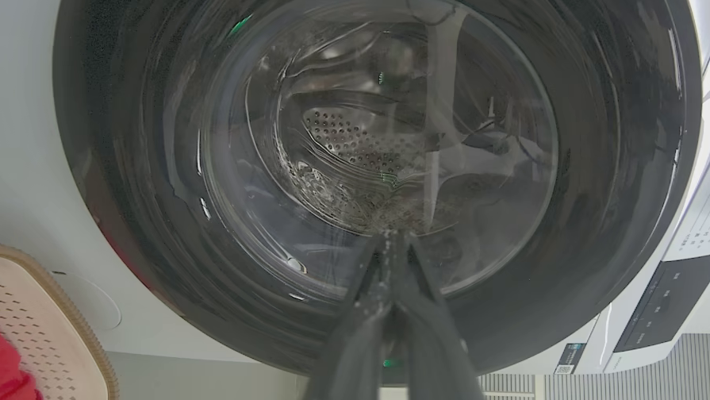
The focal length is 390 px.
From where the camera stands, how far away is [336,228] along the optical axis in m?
0.43

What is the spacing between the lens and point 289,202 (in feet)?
1.40

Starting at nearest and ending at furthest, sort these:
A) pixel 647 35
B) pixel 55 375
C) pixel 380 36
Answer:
pixel 647 35 → pixel 380 36 → pixel 55 375

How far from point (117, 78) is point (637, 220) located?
41.9 cm

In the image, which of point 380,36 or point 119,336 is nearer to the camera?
point 380,36

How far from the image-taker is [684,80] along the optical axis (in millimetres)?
230

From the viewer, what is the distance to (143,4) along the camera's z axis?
0.909ft

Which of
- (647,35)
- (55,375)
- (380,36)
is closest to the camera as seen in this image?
(647,35)

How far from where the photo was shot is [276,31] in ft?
1.02

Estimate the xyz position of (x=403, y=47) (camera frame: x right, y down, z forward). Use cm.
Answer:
(4.1, -12.6, 32.2)

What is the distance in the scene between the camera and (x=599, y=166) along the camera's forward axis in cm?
28.6

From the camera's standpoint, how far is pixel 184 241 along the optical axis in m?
0.39

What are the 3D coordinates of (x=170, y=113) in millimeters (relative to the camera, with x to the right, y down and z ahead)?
(-147, -70, 334)

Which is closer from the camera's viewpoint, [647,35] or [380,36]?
[647,35]

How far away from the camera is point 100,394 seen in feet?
1.64

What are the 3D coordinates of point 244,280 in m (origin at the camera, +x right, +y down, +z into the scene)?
(-0.113, 0.084, 0.416)

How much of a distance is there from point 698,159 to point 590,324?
0.701ft

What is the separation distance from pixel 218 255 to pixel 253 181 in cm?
8.2

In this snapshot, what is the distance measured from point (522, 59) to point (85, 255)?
513mm

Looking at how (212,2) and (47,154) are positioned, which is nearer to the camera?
(212,2)

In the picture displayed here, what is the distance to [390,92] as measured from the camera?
34.9 cm

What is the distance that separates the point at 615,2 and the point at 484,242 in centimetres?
22.8

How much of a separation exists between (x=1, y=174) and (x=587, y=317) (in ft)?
2.03
